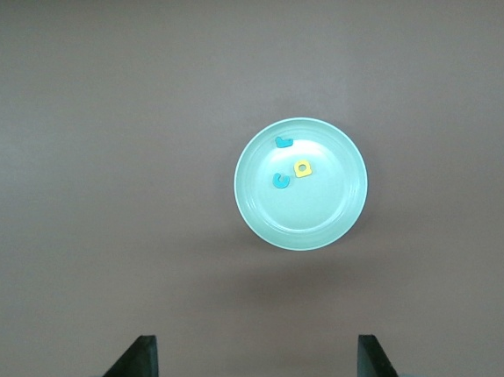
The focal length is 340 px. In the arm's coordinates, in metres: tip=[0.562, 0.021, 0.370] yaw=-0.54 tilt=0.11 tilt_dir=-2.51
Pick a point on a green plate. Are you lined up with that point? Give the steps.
Green plate: pixel (300, 219)
Spot straight below the gripper: (283, 208)
Gap right in the picture ≈ 0.026 m
Gap up in the picture ≈ -0.017 m
Picture right, in the arm's axes = (cos(yaw), sin(yaw)) = (cos(-0.54), sin(-0.54)) = (0.858, -0.514)
Picture up, in the arm's axes = (-sin(yaw), cos(yaw)) = (0.514, 0.858)
Move = gap right × picture right + gap up × picture up = 0.026 × (0.858, -0.514) + (-0.017) × (0.514, 0.858) = (0.014, -0.028) m
Target = tip + move = (0.562, 0.021) + (0.014, -0.028) = (0.576, -0.007) m
Distance to move = √(0.014² + (-0.028)²) = 0.031 m
Lined up (within 0.02 m)? 0.031 ≥ 0.02, so no
